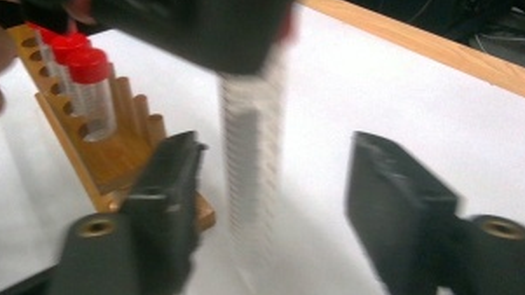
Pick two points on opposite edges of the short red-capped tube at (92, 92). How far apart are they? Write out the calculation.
Actual size ≈ 5.0 cm
Opposite edges: (86, 50), (99, 138)
Size in pixels = √((99 − 86)² + (138 − 50)²) = 89 px
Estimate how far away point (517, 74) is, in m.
0.432
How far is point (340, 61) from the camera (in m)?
0.434
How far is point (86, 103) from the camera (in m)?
0.209
